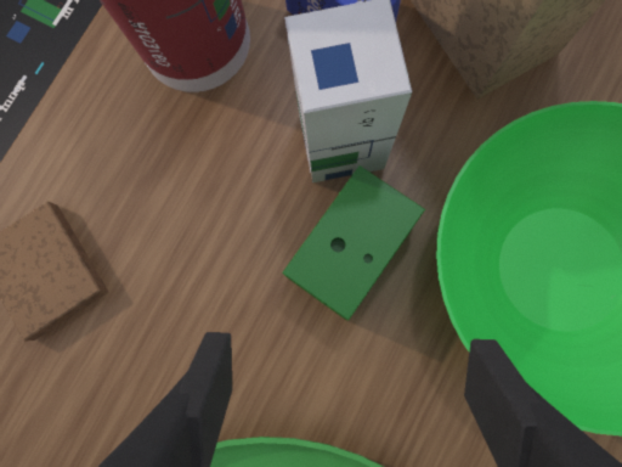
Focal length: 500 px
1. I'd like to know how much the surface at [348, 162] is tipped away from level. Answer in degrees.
90
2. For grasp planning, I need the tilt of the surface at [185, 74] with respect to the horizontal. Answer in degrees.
90
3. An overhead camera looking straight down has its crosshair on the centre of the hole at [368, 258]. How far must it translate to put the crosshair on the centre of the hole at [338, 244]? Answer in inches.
0.6
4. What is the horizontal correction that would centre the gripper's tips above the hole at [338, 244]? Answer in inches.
1.9
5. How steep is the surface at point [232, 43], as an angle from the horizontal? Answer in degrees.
90
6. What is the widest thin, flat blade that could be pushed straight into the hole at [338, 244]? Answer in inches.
0.3
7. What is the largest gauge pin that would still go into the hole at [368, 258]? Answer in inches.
0.2
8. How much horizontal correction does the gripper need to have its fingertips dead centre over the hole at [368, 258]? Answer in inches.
1.7
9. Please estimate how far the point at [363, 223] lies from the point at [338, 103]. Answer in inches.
2.8
